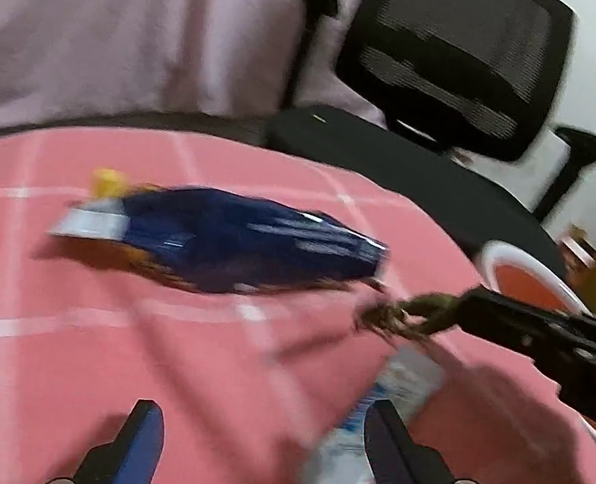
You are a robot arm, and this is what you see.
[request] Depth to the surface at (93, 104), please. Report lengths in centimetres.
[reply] Around 85.7 centimetres.
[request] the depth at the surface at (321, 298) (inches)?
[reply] Looks like 7.9 inches.
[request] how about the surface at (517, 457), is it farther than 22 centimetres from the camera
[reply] nope
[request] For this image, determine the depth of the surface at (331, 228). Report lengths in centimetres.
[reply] I'd estimate 18.8 centimetres.
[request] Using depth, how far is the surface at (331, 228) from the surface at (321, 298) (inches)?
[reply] It's about 1.4 inches.
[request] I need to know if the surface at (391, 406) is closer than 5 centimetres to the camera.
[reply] nope
